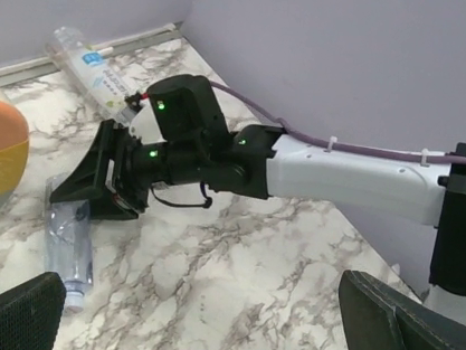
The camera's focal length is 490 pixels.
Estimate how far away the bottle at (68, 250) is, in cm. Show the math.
Physical size ≈ 14.1 cm
Edges: (68, 202), (70, 312)
Apparent size = √((70 - 68)² + (312 - 202)²) = 110 px
Depth = focal length × physical size / apparent size = 490 × 14.1 / 110 = 62.8 cm
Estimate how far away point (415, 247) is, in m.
0.923
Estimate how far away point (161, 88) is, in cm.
53.6
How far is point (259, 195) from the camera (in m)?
0.545
